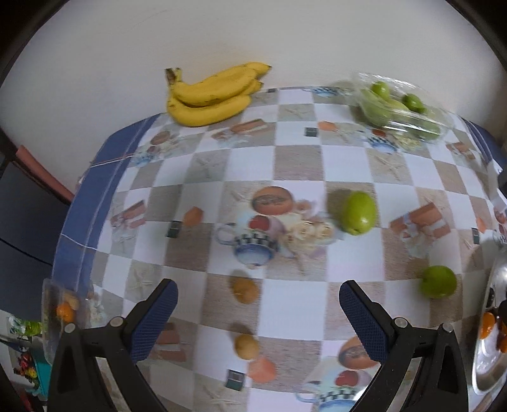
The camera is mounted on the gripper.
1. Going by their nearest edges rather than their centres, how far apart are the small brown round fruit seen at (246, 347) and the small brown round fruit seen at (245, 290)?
3.2cm
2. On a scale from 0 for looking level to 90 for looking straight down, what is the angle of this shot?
59°
